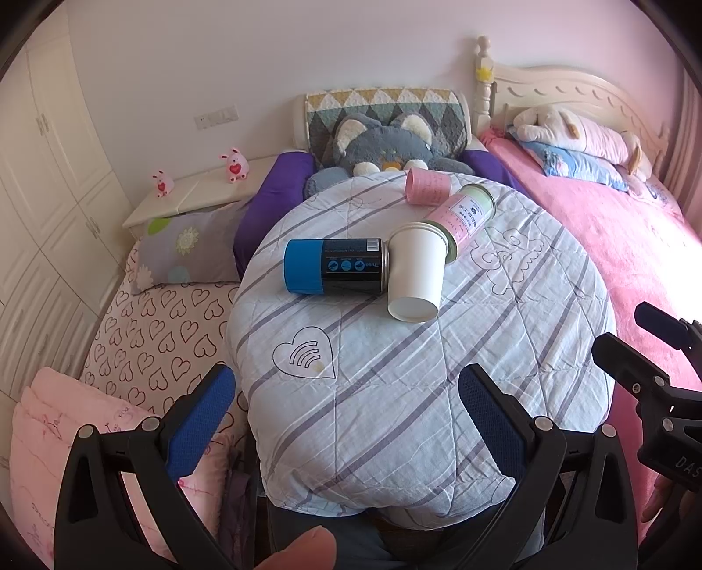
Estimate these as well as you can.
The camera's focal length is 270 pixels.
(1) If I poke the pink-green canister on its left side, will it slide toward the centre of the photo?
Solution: no
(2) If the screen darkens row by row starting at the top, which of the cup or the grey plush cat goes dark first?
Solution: the grey plush cat
